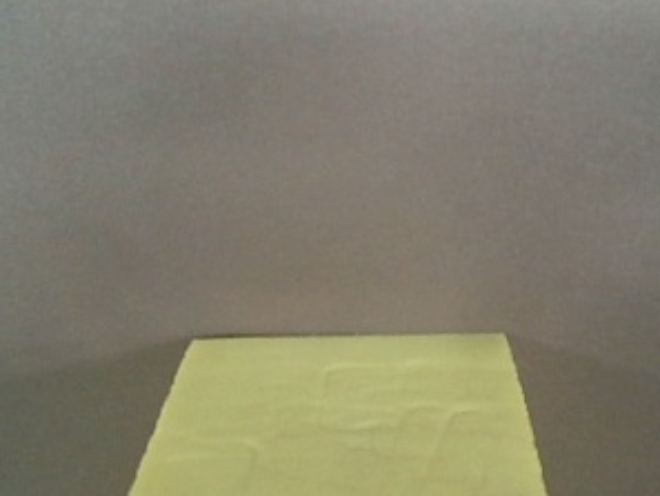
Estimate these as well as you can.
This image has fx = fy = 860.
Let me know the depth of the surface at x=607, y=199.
about 0.158 m

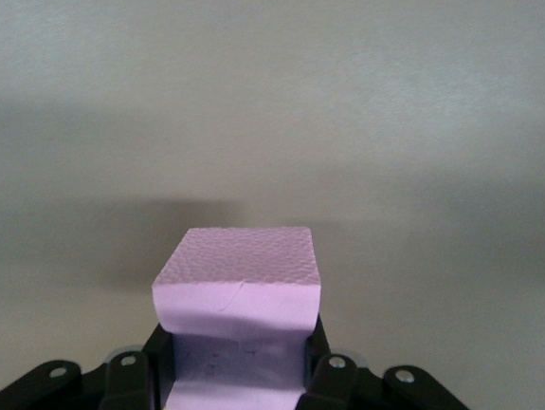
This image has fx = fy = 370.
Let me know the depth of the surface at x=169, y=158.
about 0.254 m

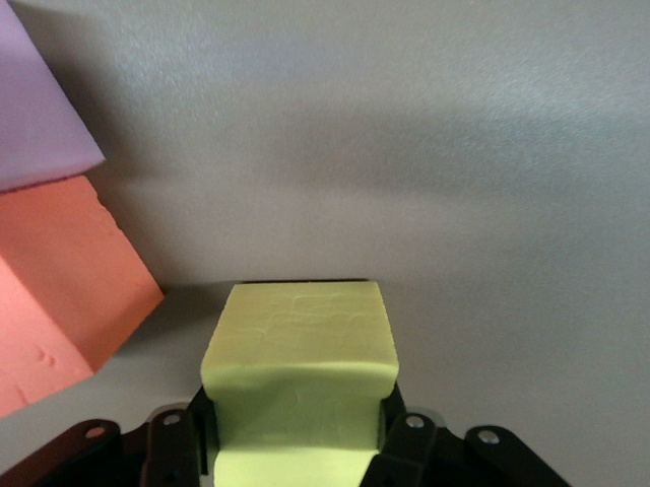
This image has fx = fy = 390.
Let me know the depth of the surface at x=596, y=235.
about 0.178 m

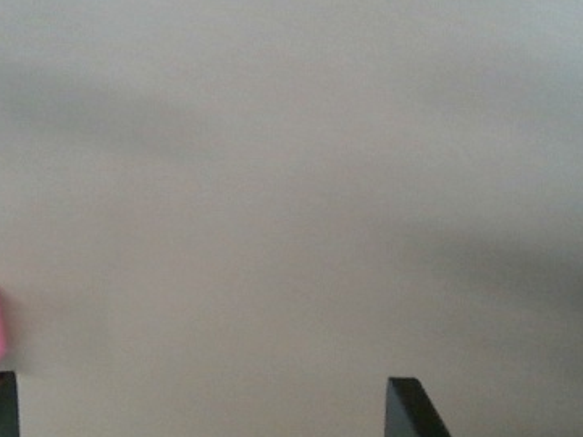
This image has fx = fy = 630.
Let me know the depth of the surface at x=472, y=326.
about 0.422 m

